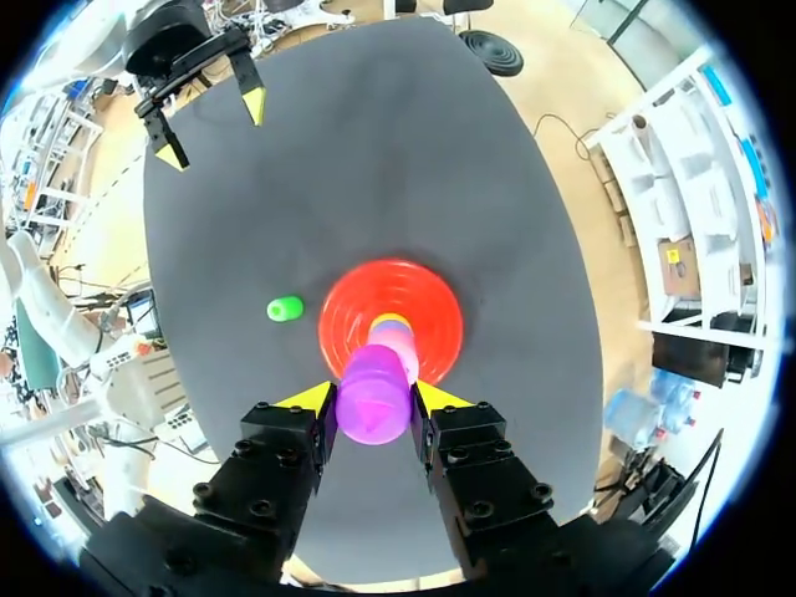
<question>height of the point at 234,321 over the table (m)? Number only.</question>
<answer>0.000</answer>
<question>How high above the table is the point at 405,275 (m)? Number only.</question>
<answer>0.021</answer>
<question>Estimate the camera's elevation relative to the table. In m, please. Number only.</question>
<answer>0.314</answer>
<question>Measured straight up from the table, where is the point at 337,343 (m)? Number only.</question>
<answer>0.023</answer>
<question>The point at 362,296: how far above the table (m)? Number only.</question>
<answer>0.021</answer>
